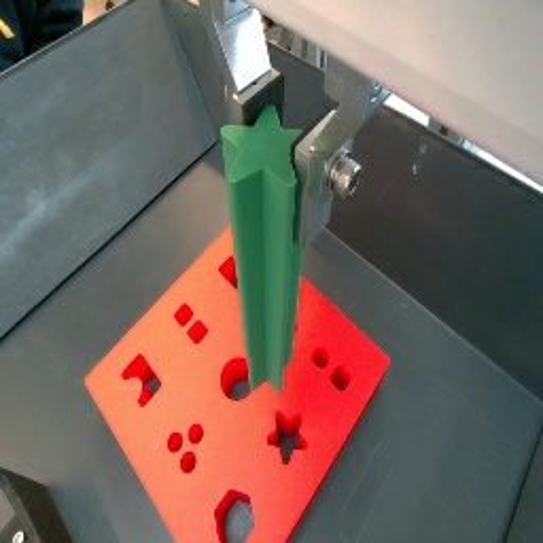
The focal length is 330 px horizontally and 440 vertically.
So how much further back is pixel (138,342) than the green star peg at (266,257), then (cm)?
20.7 centimetres

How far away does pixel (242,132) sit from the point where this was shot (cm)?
13.6 centimetres

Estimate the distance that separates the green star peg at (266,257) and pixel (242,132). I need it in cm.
4.4 centimetres

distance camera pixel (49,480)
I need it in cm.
35.0 centimetres

